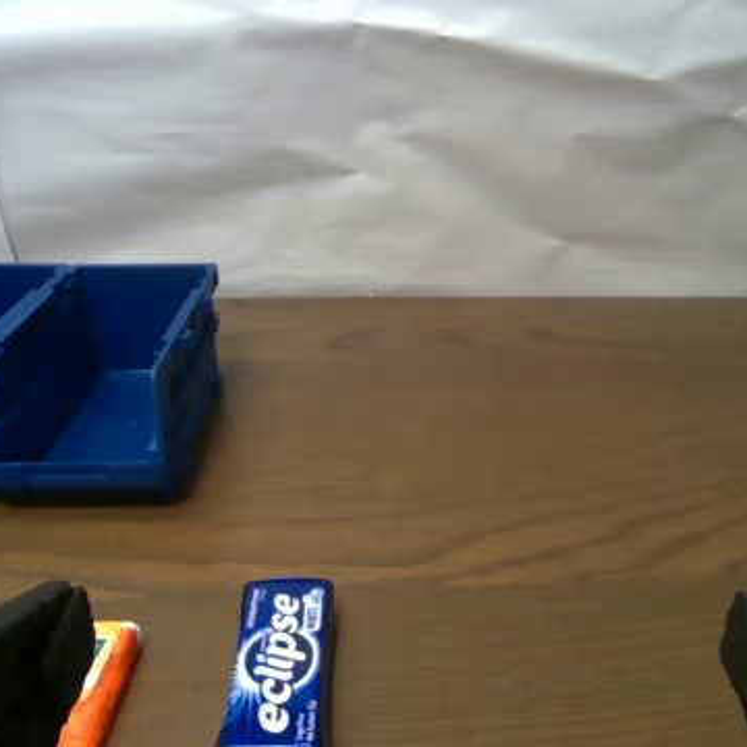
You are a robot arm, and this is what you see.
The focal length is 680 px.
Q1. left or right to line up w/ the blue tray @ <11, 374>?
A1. left

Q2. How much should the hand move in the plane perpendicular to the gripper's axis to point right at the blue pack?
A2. left 5.3 cm, down 14.3 cm

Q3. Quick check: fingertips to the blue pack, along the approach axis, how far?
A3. approximately 10.7 cm

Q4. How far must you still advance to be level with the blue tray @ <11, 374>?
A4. approximately 24.6 cm

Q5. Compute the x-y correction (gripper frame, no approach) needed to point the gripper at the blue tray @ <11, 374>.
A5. left 22.4 cm, down 9.7 cm

